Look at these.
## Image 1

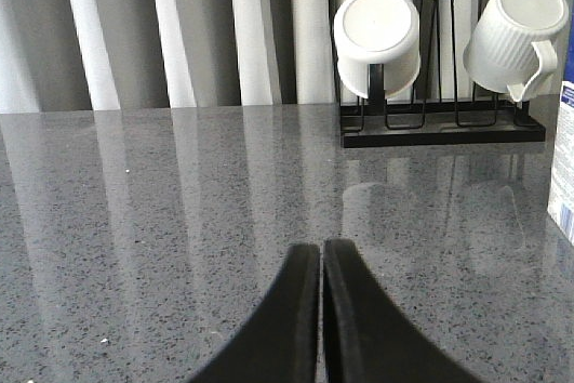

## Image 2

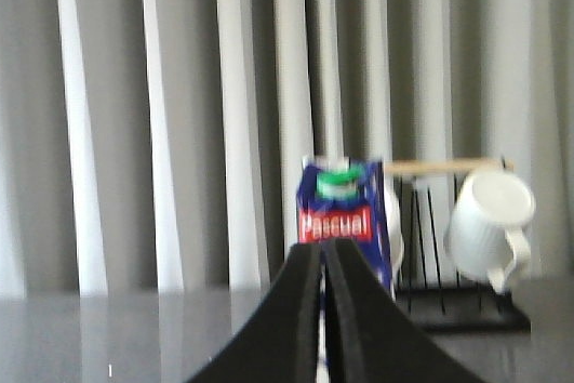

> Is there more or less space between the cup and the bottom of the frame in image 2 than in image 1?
less
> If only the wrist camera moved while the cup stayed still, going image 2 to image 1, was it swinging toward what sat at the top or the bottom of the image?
the bottom
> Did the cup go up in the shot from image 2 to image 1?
yes
